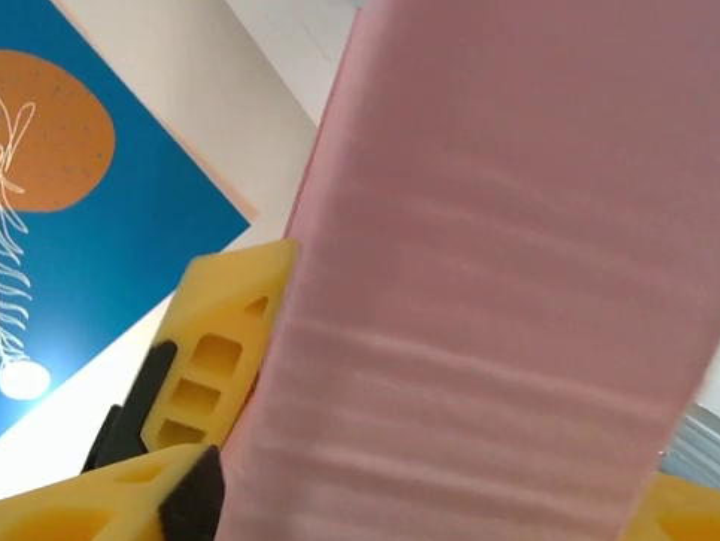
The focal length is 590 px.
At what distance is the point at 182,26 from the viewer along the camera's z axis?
1.946 ft

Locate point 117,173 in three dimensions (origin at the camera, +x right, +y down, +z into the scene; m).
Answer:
(-0.257, -0.103, 0.621)

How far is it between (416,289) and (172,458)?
4.8cm

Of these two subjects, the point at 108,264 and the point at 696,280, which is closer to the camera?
the point at 696,280

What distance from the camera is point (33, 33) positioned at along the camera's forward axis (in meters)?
0.551

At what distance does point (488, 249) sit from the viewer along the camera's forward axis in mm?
57

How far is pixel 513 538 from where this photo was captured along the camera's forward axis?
0.210 ft

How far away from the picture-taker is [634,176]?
5.4 cm

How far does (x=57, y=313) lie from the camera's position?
64.8cm

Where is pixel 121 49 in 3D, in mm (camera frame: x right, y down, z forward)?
(-238, -220, 582)

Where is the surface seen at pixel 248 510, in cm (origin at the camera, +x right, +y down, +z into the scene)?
(-1.3, 2.7, 6.7)

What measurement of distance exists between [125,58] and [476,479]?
0.625 meters

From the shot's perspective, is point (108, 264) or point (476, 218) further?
point (108, 264)

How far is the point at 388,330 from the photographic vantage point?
0.060 metres

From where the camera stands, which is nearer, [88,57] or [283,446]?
[283,446]

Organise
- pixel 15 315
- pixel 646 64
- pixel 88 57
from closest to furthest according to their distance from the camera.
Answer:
1. pixel 646 64
2. pixel 88 57
3. pixel 15 315

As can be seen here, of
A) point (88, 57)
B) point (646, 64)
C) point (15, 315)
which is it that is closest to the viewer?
point (646, 64)

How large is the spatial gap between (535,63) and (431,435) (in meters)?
0.039

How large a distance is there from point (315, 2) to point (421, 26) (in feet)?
1.073

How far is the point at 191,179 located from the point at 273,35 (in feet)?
0.701

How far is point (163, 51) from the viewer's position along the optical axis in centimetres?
59.6

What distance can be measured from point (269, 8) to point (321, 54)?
7.1 cm

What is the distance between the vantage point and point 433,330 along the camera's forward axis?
0.198 ft
